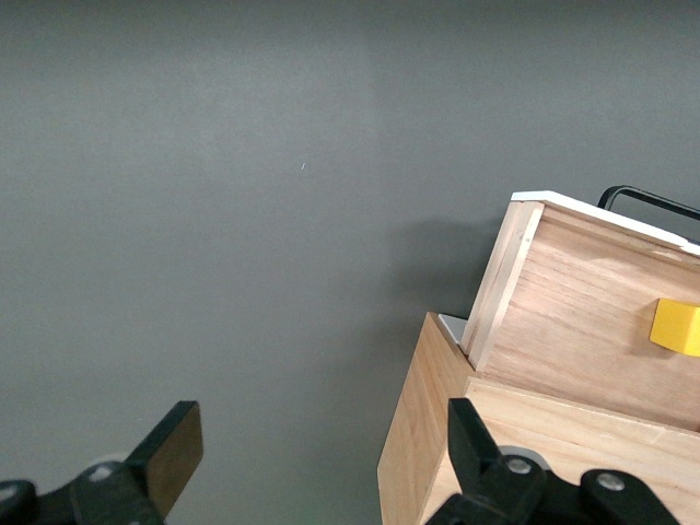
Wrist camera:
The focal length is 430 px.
The depth of the surface at [229, 455] is sixty-three centimetres.
The surface at [276, 130] and the surface at [292, 424] sit about forty-one centimetres from each other.
The surface at [276, 130] has a depth from the camera of fifty-three centimetres.
Straight-line distance, the surface at [229, 455] to the surface at [243, 136]: forty-six centimetres.
From the viewpoint of this photo, the surface at [677, 138] is fifty-four centimetres away.
Along the camera's viewing axis, the surface at [292, 424] is sixty-two centimetres out.
From where the picture was taken, the surface at [190, 208] is about fifty-five centimetres away.
